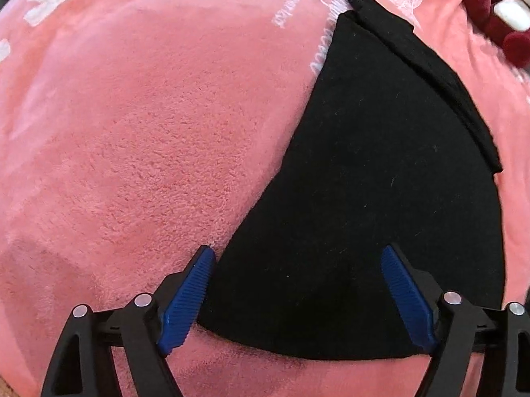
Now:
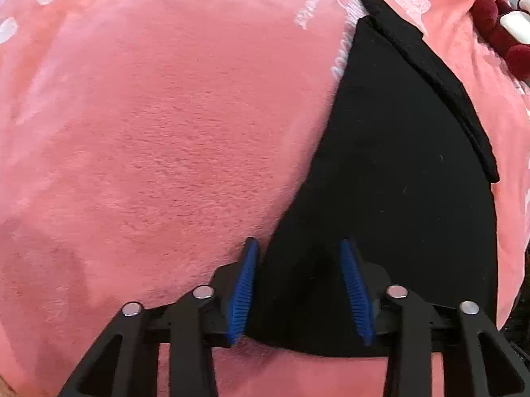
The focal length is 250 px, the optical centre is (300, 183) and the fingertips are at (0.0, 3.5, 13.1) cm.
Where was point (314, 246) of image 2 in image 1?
[284, 245]
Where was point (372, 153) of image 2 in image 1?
[352, 145]
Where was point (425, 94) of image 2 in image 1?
[414, 85]
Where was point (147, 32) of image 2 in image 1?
[127, 44]
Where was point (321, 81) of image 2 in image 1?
[298, 77]
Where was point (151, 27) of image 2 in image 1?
[131, 39]
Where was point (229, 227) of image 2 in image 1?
[200, 227]
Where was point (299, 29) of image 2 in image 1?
[276, 29]
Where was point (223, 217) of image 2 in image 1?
[195, 217]
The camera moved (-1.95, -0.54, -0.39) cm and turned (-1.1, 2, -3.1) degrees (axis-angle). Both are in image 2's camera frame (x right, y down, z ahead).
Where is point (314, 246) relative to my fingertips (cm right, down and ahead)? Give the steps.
Match in image 1: (284, 245)
Lens distortion: small
Corrected for the turn = (284, 245) rotated by (1.1, -2, 3.1) degrees = (272, 239)
Parallax in x = 272 − 314 = -42 px
Pixels from centre = 272 − 300 = -28 px
Depth = (focal length × move right − pixels from centre × move ahead) / parallax = (250 × (-1.95) − (-28) × (-0.39)) / (-42) = (-487.5 − 10.92) / (-42) = -498.42 / (-42) = 11.9 cm
Right of the camera = (x − centre x) × depth / focal length = (314 − 300) × 11.9 / 250 = 0.7 cm
Down from the camera = (y − centre y) × depth / focal length = (246 − 183) × 11.9 / 250 = 3.0 cm
From the fingertips = (right, down, depth) − fingertips = (0.7, 3.0, 11.9) − (0.0, 3.5, 13.1) = (0.7, -0.5, -1.2) cm
Between the fingers? yes
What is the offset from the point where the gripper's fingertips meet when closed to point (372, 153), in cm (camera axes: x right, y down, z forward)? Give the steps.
Match in image 1: (352, 145)
Lens distortion: small
Corrected for the turn = (352, 145) rotated by (1.1, -2, 3.1) degrees = (345, 143)
Parallax in x = 345 − 372 = -27 px
Pixels from centre = 345 − 300 = 45 px
Depth = (focal length × move right − pixels from centre × move ahead) / parallax = (250 × (-1.95) − 45 × (-0.39)) / (-27) = (-487.5 − (-17.55)) / (-27) = -469.95 / (-27) = 17.4 cm
Right of the camera ≈ 5.2 cm
Down from the camera ≈ -2.1 cm
From the fingertips = (right, down, depth) − fingertips = (5.2, -2.1, 17.4) − (0.0, 3.5, 13.1) = (5.2, -5.6, 4.3) cm
Between the fingers? no
